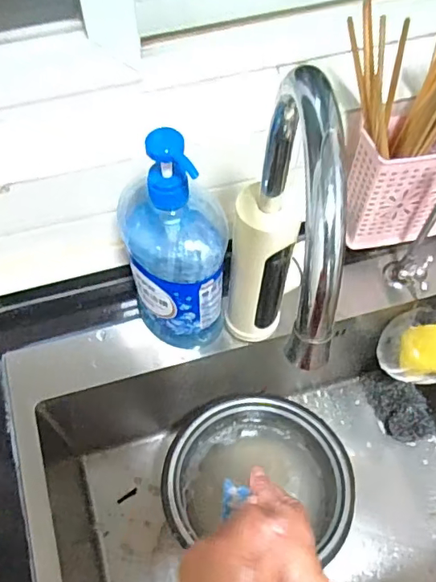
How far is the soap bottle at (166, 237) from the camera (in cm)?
51.3
